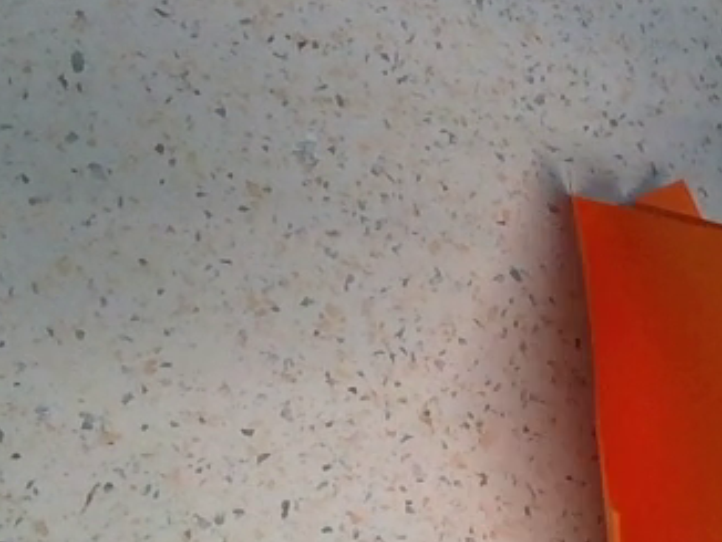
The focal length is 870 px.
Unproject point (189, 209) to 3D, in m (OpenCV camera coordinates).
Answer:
(-0.044, -0.016, 0.222)

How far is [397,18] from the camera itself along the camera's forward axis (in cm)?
25.8

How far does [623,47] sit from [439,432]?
0.147 meters

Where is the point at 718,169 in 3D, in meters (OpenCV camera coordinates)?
(0.125, -0.036, 0.301)

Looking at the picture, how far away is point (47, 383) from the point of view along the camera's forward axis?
0.661 ft

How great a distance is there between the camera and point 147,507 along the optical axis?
0.676 feet

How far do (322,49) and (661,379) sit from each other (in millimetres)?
130

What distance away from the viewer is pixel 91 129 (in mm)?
216

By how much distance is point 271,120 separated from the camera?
0.236m

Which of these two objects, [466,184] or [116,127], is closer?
[116,127]

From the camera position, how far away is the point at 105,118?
0.217 meters

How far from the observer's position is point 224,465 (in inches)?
8.48

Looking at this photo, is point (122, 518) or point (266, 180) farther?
point (266, 180)

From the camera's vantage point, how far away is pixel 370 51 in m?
0.252

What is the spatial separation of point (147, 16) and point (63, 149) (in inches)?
1.70

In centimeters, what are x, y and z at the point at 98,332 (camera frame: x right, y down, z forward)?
(-6.4, 1.5, 20.8)

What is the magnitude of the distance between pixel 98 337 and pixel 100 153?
4.6 cm

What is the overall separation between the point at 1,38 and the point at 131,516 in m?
0.121

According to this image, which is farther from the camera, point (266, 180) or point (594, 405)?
point (594, 405)

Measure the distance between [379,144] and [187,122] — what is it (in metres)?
0.056

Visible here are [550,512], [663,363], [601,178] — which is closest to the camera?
[663,363]

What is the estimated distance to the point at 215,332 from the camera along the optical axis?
220mm

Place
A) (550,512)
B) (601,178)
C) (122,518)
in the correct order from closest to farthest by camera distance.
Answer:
(122,518) → (550,512) → (601,178)
